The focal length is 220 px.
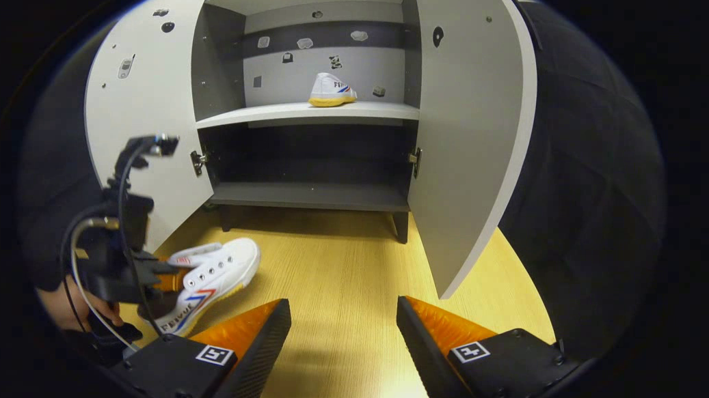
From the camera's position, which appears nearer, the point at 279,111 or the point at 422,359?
the point at 422,359

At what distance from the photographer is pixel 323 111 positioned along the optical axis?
354 millimetres

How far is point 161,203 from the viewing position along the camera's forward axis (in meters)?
0.278

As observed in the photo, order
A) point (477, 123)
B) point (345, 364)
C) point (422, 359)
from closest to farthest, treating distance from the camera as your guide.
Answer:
1. point (422, 359)
2. point (477, 123)
3. point (345, 364)

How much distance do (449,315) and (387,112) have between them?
0.351 m

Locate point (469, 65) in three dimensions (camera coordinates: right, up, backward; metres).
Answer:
(0.119, 0.154, -0.158)

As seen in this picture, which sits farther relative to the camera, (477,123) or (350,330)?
(350,330)

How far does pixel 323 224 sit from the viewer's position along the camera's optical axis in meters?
0.573

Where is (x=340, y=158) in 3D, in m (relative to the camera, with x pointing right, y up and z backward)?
(-0.042, 0.148, -0.681)

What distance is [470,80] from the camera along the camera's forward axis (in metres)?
0.166

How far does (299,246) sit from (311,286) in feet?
0.422

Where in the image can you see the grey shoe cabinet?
(313, 113)

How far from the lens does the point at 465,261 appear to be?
193 millimetres

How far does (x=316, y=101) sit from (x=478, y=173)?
0.312 meters

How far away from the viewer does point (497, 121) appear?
0.456 feet

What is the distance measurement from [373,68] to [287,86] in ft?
0.862

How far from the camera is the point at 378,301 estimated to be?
364 millimetres

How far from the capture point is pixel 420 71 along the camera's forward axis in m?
0.371
